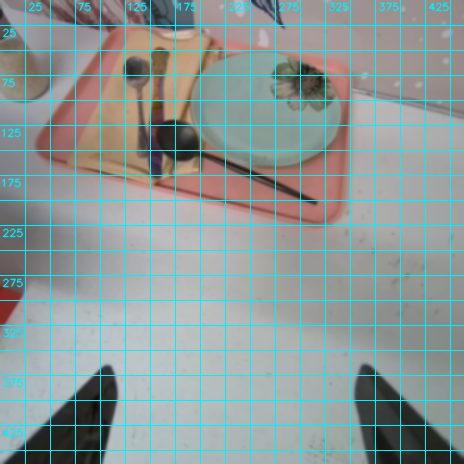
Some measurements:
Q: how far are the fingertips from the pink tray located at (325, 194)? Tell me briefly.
Looks like 280 millimetres.
